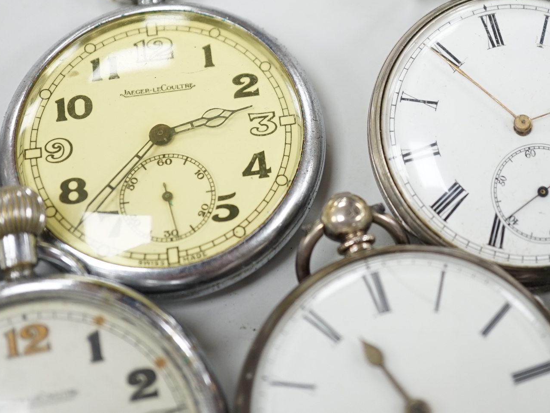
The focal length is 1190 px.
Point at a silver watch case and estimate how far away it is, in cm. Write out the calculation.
Pixel: (249, 244)
Edge pixels: (9, 105), (302, 218)
Size in the image = sqrt((302 - 9)**2 + (218 - 105)**2) = 314 px
Real size ~ 5.0 cm
Distance = focal length * real size / size in the image = 1190 * 5.0 / 314 = 18.9 cm
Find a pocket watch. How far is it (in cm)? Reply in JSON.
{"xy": [166, 134], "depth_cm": 19.5}
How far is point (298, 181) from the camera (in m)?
0.192
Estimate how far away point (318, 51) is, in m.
0.212
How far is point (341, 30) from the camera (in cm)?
21.4
